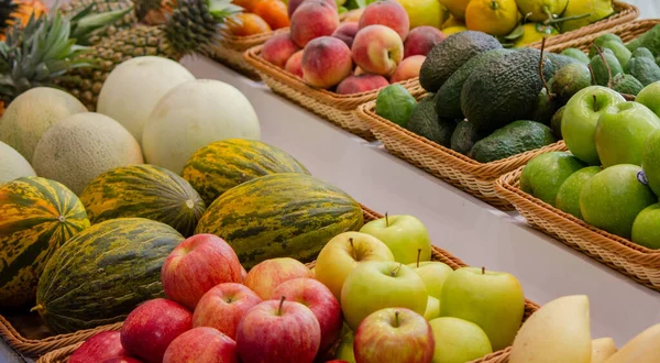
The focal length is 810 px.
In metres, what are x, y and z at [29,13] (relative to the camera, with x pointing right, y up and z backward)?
(-1.31, 0.73, -3.51)

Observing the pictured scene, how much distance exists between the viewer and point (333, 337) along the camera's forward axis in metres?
1.28

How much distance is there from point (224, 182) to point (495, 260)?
0.70m

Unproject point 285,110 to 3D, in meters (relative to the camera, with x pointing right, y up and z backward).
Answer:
(-0.16, 0.26, -2.90)

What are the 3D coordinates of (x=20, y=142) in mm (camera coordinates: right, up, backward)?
(-935, 118, -2438)

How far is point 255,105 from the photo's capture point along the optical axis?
3.09 meters

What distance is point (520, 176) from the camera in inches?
78.2

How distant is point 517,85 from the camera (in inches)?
83.5

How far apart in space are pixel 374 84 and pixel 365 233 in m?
1.23

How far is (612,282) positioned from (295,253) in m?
0.68

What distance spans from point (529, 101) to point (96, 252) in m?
1.18

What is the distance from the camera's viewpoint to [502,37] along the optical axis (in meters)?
2.89

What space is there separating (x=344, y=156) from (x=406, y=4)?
799 millimetres

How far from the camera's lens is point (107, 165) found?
87.0 inches

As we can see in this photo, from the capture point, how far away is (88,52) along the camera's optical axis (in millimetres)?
3010

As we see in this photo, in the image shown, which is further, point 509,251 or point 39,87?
point 39,87

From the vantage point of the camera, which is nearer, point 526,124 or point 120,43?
point 526,124

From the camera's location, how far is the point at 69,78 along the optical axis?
293cm

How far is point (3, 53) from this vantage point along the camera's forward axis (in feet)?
9.13

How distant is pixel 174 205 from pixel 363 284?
0.78 m

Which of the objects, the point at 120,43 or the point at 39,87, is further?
the point at 120,43

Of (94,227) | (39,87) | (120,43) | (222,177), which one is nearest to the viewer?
(94,227)

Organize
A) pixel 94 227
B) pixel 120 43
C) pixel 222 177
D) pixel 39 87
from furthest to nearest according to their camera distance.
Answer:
pixel 120 43 > pixel 39 87 > pixel 222 177 > pixel 94 227
